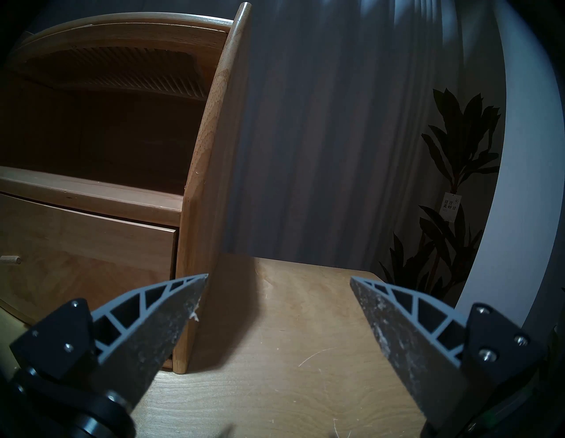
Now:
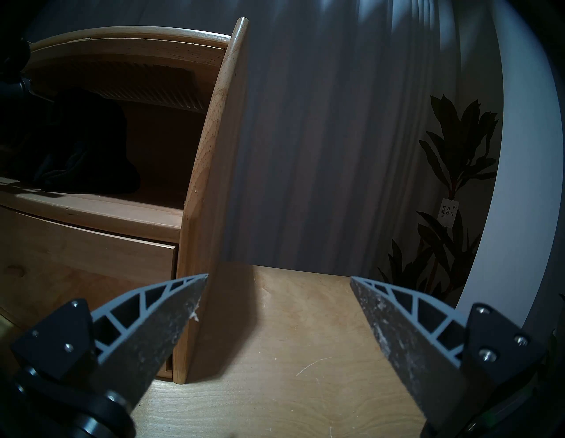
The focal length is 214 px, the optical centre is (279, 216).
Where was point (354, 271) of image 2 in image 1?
[356, 265]
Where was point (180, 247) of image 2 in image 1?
[181, 231]
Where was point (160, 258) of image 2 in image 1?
[160, 242]
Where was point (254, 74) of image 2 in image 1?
[255, 65]
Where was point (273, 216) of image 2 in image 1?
[274, 209]
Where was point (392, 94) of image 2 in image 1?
[394, 87]
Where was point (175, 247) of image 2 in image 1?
[175, 231]
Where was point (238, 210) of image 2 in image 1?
[239, 203]
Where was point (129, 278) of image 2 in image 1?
[128, 264]
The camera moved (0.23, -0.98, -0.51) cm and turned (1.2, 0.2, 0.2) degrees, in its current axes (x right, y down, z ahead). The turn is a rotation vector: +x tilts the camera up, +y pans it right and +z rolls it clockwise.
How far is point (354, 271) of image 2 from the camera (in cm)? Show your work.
In image 1: (356, 265)
Lens distortion: small
With the camera's turn undone = (356, 265) rotated by (-1.2, -0.2, -0.2) degrees = (356, 269)
Disparity in x = 356 − 354 = 2 px, too small to triangulate
Depth ≈ 121.4 cm
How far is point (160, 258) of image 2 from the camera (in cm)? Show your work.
In image 1: (160, 242)
Lens distortion: small
With the camera's turn undone = (160, 242) rotated by (-1.2, -0.2, -0.2) degrees = (159, 247)
Disparity in y = 247 − 258 = -11 px
Pixels from centre = 247 − 216 = 31 px
Depth = (focal length × move down − pixels from centre × move ahead) / disparity = (214 × (-0.98) − 31 × (-0.51)) / (-11) = (-209.72 − (-15.81)) / (-11) = -193.91 / (-11) = 17.6 cm
